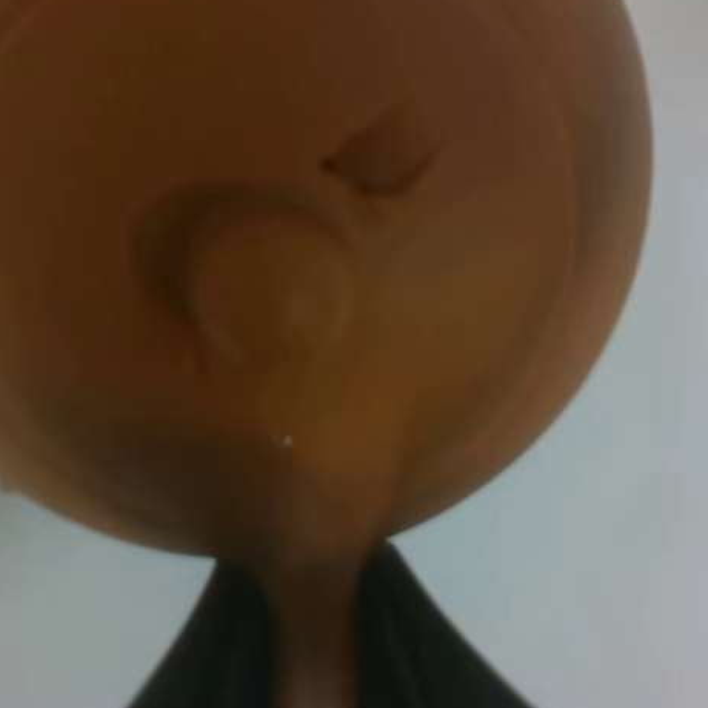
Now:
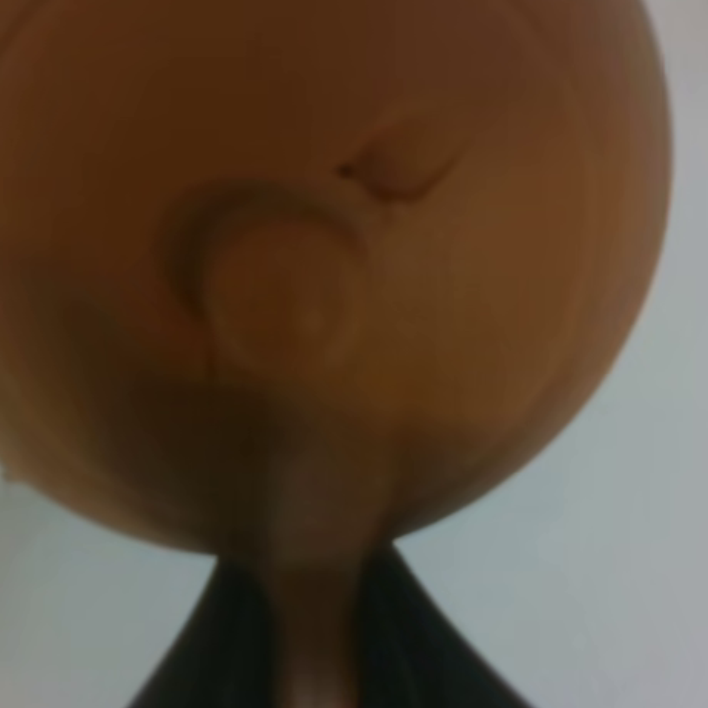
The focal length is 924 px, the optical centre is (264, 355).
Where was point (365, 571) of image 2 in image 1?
on the gripper
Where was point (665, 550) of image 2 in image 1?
out of view
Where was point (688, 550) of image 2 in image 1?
out of view
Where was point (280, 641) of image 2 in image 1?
on the gripper
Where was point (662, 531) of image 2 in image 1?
out of view
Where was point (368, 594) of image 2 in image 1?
on the gripper
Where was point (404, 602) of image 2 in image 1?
on the gripper
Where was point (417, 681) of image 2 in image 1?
on the gripper
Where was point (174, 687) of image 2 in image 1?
on the gripper
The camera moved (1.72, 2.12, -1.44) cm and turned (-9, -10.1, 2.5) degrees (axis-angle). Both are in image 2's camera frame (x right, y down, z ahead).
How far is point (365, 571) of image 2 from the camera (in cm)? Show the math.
In image 1: it moves with the camera, so can't triangulate
Estimated depth ≈ 10.7 cm
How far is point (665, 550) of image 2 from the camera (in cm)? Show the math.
In image 1: out of view, so can't triangulate
Estimated depth ≈ 26.1 cm
